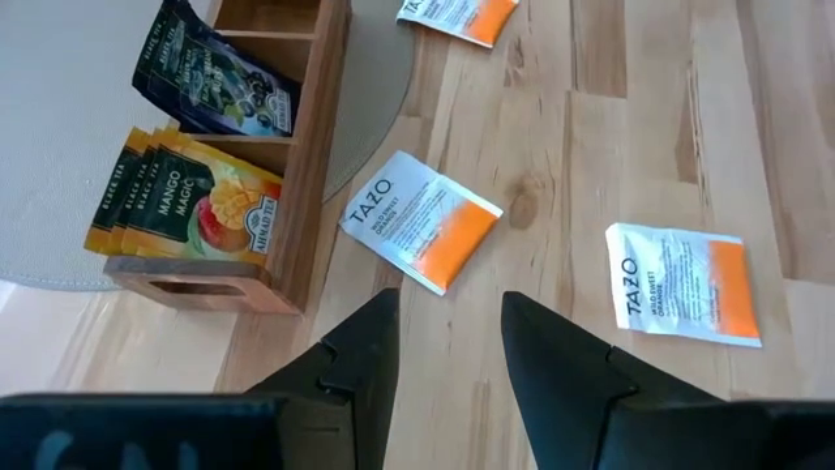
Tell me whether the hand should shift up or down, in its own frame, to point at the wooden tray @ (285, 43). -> In the gripper's own frame, pointing straight at the wooden tray @ (285, 43) requires the gripper to move up.
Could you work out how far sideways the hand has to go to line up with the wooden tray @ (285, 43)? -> Maybe 10.0cm to the left.
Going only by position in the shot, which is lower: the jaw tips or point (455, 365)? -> In the shot, point (455, 365) appears lower than the jaw tips.
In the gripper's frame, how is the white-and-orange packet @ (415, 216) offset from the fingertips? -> Move the gripper 1.4cm to the left, 2.1cm down and 15.4cm forward.
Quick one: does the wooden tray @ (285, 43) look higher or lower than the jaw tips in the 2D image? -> In the 2D image, the wooden tray @ (285, 43) appears higher than the jaw tips.
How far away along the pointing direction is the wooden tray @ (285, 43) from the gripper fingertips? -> About 20.4cm.
